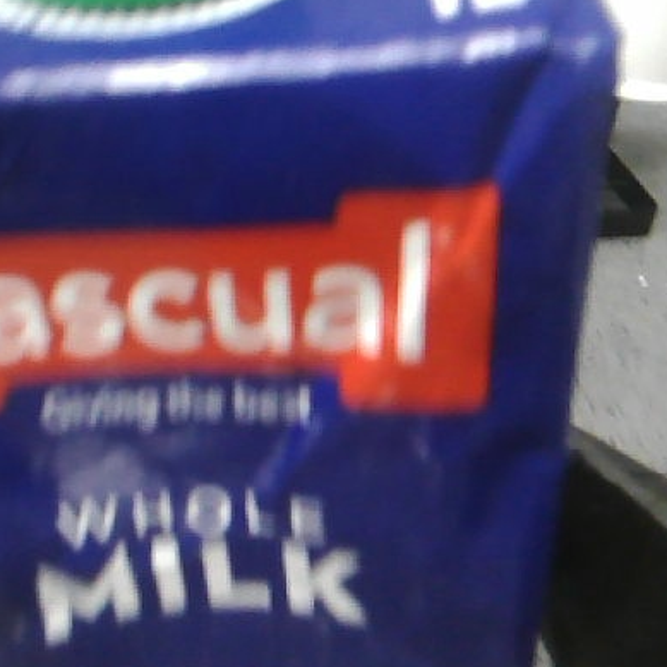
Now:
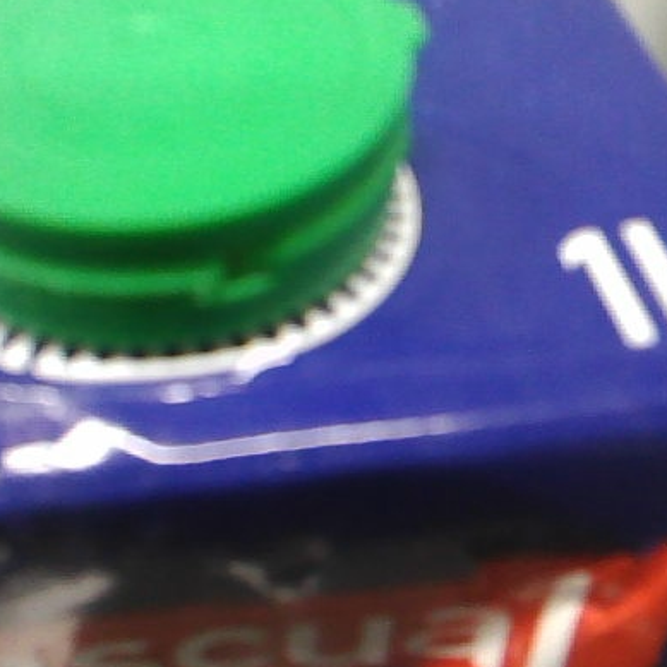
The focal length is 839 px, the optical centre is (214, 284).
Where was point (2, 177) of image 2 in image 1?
out of view
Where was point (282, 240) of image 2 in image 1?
moved
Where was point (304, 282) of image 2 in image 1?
moved
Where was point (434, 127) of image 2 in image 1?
out of view
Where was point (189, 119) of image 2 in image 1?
out of view
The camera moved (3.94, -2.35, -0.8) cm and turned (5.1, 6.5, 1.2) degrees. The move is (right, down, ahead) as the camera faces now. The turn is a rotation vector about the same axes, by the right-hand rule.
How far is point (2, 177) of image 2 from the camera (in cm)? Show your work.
Same point in image 1: out of view, so can't triangulate
Depth by eye ≈ 7.2 cm
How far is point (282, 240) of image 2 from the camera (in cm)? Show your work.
Same point in image 1: it moved, so can't triangulate
Depth by eye ≈ 7.3 cm
